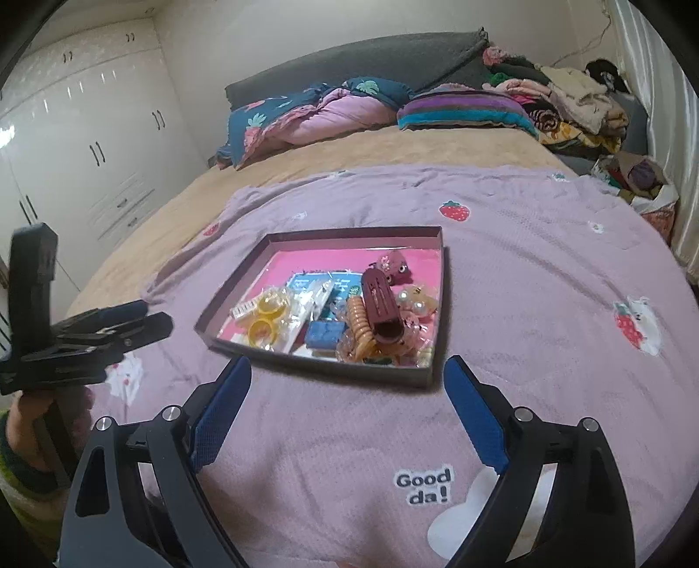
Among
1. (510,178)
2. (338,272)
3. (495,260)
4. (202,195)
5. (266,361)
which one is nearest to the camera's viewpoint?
(266,361)

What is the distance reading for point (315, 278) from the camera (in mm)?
392

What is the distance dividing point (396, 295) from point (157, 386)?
14.33 inches

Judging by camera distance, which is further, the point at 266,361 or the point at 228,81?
the point at 228,81

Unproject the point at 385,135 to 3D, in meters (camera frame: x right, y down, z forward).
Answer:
(0.162, -0.638, 0.994)

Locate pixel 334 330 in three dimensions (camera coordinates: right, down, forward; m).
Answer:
(-0.013, 0.045, 0.279)

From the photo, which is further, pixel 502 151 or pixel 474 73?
pixel 474 73

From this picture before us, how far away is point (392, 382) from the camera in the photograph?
24.1 centimetres

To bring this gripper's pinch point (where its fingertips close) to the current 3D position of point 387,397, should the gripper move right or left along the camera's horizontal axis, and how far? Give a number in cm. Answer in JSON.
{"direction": "right", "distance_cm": 3.7}

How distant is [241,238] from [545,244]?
0.56m

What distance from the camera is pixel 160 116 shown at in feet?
5.82

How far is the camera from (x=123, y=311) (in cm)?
19.6

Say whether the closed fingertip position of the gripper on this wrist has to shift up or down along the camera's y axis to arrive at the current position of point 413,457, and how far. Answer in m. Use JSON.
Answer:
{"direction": "down", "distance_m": 0.107}

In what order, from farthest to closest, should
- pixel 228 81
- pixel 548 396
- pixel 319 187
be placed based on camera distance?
1. pixel 228 81
2. pixel 319 187
3. pixel 548 396

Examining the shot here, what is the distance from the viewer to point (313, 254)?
17.41 inches

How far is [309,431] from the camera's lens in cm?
22.9

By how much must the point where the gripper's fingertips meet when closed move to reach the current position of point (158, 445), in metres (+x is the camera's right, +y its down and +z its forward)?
(-0.056, 0.010, -0.076)

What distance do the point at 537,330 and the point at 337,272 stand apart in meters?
0.28

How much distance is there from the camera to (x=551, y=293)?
25.8 centimetres

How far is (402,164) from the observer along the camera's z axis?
2.209 feet

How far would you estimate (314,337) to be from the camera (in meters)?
0.28

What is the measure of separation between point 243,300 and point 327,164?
2.048ft

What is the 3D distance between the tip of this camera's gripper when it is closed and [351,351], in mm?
131

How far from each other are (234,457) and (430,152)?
86.4 cm

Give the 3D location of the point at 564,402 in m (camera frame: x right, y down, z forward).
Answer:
(0.201, 0.107, 0.170)

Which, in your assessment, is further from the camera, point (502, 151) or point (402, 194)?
point (502, 151)

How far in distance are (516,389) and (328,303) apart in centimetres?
24.4
